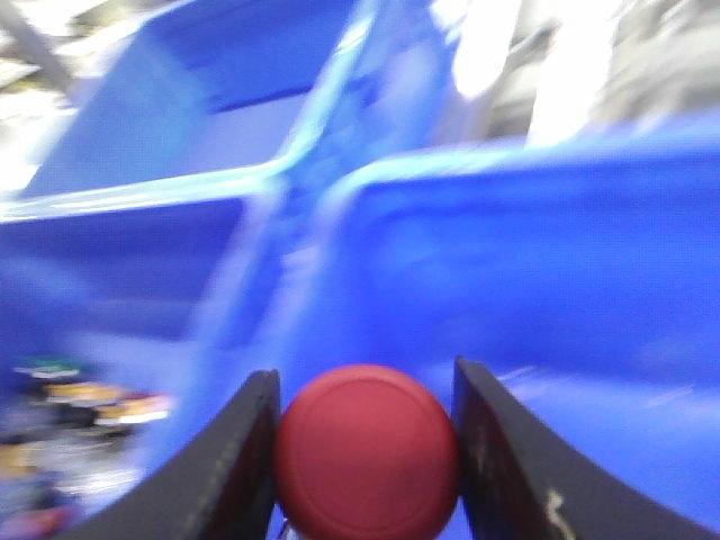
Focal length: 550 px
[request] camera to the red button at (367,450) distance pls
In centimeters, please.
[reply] I'd estimate 9.9 cm.
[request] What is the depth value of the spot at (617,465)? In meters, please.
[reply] Roughly 0.322 m.
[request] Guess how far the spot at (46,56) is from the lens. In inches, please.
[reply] Roughly 44.9 in.
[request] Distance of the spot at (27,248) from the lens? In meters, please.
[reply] It's about 0.582 m away.
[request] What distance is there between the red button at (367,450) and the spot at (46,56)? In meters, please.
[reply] My estimate is 1.297 m.
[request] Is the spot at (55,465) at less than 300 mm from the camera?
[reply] Nope
